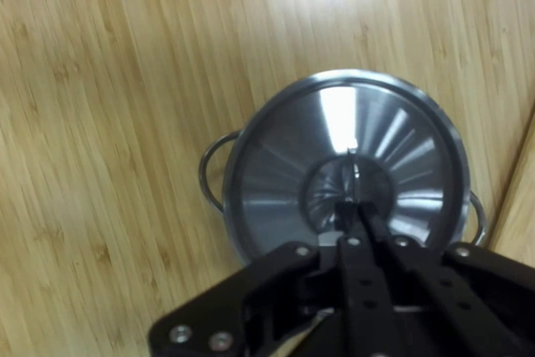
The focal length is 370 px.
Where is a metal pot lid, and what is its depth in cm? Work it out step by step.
Location: (351, 138)
Opposite edges: (227, 168), (465, 156)
Size in pixels = sqrt((465 - 227)^2 + (168 - 156)^2) = 238 px
Physical size: about 11.0 cm
Depth = focal length * physical size / size in pixels = 370 * 11.0 / 238 = 17.1 cm
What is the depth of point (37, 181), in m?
0.231
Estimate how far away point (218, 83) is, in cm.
22.6
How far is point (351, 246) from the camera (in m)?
0.124
